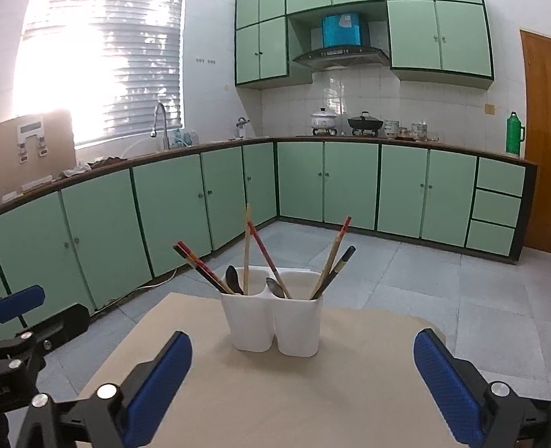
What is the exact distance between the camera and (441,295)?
1304 mm

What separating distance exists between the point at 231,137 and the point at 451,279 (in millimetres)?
2326

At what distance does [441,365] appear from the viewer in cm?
8.0

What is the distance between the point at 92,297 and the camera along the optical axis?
1243mm

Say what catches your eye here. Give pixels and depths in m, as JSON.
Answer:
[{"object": "small table", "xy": [303, 419], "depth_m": 0.286}]

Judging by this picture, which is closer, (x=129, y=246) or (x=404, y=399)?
(x=404, y=399)

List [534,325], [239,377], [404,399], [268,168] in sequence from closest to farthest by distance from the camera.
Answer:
[404,399], [239,377], [534,325], [268,168]

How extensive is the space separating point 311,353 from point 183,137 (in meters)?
2.197

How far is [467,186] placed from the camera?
1.589 meters

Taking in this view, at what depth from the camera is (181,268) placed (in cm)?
181.7

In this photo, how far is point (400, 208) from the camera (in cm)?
195.1

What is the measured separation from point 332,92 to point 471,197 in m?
1.671

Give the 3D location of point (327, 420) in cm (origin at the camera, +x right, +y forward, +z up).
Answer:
(6.0, 28.1, -24.7)

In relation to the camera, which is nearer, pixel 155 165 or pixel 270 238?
pixel 155 165

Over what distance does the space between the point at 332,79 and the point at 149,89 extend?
1.705 metres

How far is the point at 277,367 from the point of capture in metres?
0.382

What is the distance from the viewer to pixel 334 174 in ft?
7.208

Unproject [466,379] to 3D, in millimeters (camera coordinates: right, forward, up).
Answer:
(65, 67, -52)
